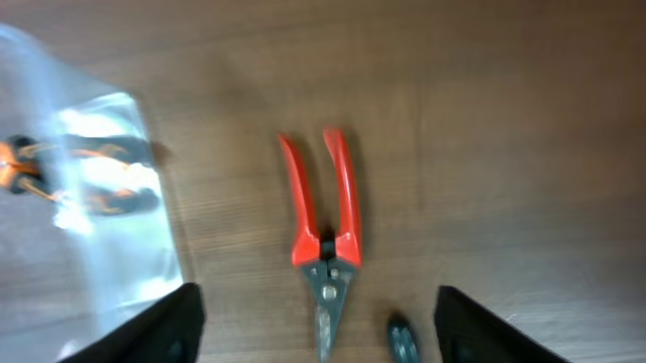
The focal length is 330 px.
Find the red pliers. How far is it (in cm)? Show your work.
Pixel: (326, 258)
Endpoints: (292, 248), (361, 242)
Size in the image = √((361 - 292)² + (248 - 242)²) = 69 px
True size ≈ 4.9 cm
Distance from the camera = focal length × true size / size in the image = 330 × 4.9 / 69 = 23.4 cm
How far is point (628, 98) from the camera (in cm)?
23.1
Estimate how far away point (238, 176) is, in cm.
24.6
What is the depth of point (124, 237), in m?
0.25
